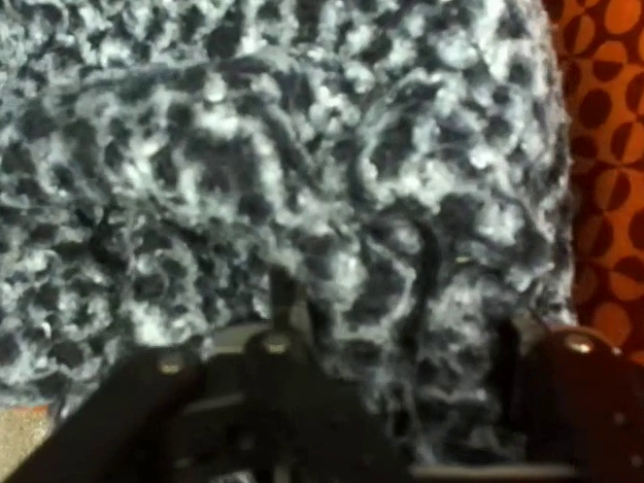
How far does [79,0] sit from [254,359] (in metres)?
0.097

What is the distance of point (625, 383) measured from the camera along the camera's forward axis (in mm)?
114

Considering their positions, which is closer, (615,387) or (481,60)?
(615,387)

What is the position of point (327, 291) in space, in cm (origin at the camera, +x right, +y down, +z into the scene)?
(0.1, 0.9, 12.9)

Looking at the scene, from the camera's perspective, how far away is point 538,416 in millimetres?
125

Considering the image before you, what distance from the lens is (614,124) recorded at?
0.223 metres

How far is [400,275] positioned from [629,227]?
0.364 ft

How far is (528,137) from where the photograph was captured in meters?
0.134

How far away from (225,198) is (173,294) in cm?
3.4

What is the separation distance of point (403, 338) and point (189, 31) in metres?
0.080

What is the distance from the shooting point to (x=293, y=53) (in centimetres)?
14.1

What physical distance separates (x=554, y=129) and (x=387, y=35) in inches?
1.45

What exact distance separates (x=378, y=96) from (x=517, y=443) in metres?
0.072

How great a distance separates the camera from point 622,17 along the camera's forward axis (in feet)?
0.733

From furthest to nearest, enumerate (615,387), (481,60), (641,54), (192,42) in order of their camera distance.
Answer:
(641,54)
(192,42)
(481,60)
(615,387)

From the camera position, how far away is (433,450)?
14.6 centimetres

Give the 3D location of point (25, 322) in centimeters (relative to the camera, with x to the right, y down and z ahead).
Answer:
(-6.7, 1.8, 15.6)

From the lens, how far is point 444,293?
0.447 ft

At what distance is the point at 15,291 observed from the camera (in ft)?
0.509

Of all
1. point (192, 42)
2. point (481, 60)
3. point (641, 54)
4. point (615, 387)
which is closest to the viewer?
point (615, 387)

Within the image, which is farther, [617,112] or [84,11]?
[617,112]

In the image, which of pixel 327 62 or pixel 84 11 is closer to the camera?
pixel 327 62

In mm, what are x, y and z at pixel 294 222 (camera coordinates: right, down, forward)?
(-5, -4, 127)
